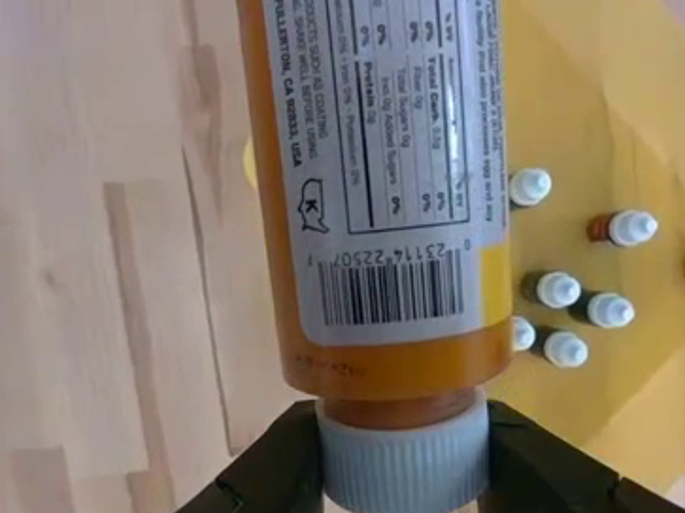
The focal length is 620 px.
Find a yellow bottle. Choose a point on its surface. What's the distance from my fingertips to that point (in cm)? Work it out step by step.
Where the fingertips would meet: at (410, 435), depth ~ 10.9 cm
Yellow bottle: at (374, 68), depth ~ 7.0 cm
Forward = object depth - fingertip depth = 7.0 - 10.9 = -3.9 cm
Right of the fingertips ~ -0.8 cm
Down from the fingertips ~ -4.8 cm
Distance = sqrt(forward**2 + right**2 + down**2) = sqrt((-3.9)**2 + (-0.8)**2 + (-4.8)**2) = 6.2 cm
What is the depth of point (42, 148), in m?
0.315
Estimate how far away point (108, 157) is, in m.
0.318
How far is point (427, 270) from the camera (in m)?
0.075
